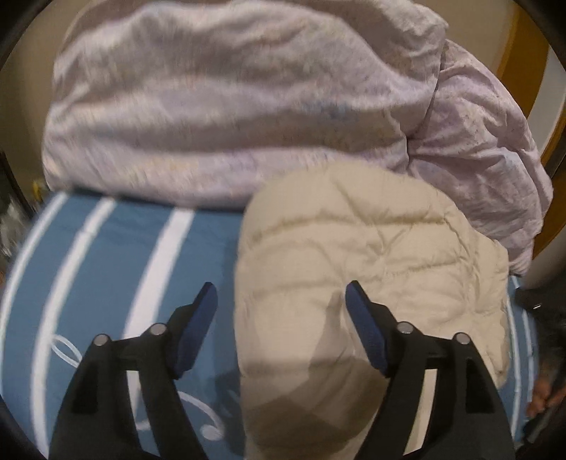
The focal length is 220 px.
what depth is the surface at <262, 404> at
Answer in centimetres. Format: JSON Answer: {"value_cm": 9.7}
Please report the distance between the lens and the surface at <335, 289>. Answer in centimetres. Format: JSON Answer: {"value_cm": 13.1}
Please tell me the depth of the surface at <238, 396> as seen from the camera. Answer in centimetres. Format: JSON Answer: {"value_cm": 14.7}
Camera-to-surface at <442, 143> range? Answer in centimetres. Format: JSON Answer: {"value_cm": 23.1}
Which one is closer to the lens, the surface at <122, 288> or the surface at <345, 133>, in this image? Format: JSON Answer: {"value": "surface at <122, 288>"}
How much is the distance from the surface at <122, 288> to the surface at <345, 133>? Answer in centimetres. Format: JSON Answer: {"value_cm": 30.3}
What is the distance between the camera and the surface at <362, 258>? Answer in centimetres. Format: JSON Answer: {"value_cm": 14.6}
